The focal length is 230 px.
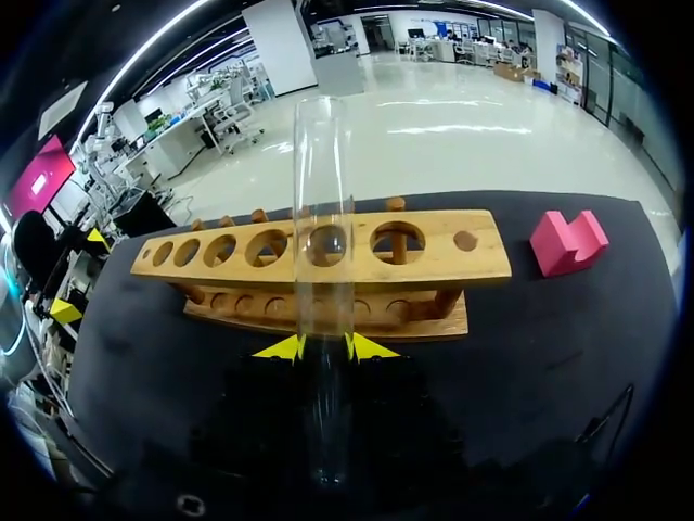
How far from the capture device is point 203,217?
1772 millimetres

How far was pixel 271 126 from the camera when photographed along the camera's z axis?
2769 millimetres

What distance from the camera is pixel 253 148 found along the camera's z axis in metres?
2.43

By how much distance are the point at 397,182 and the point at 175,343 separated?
1536mm

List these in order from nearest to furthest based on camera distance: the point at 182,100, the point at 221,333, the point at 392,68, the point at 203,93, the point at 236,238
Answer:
the point at 236,238, the point at 221,333, the point at 203,93, the point at 392,68, the point at 182,100

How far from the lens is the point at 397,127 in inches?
77.61

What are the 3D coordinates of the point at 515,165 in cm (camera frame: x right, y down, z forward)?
(150.3, -71.9, 133.9)

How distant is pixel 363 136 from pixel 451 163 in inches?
35.15

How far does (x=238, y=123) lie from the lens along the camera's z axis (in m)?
2.36

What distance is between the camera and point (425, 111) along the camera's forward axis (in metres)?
2.12

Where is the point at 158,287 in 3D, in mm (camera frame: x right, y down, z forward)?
(-223, 44, 230)

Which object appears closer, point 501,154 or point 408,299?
point 408,299

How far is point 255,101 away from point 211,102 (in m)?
2.04

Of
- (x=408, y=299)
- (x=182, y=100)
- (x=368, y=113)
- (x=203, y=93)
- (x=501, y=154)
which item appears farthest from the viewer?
(x=182, y=100)

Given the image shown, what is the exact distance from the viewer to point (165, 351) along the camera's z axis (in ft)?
0.56

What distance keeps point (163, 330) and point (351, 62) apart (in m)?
3.70

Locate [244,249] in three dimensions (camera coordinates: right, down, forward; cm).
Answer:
(-4.3, -0.2, 10.6)

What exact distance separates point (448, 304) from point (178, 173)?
3.78m

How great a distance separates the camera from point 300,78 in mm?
3606

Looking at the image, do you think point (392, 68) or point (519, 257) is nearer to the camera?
point (519, 257)

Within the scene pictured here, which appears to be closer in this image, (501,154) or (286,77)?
(501,154)

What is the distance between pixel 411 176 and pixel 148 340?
1.64 meters

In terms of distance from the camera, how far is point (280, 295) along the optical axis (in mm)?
168
